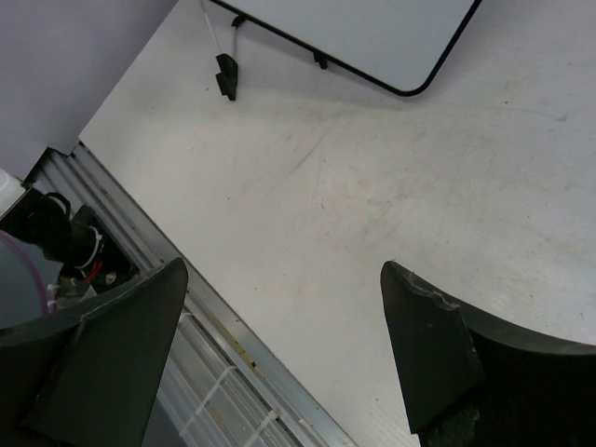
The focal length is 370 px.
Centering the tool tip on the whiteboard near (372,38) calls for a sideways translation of 3.0 in to the right.
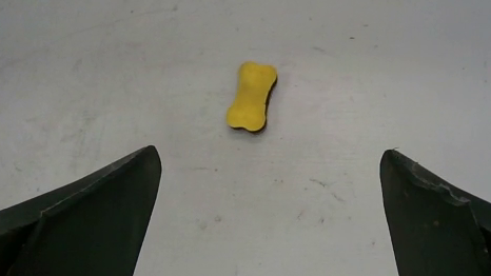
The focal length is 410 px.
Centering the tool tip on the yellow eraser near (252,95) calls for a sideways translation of 1.1 in to the left.
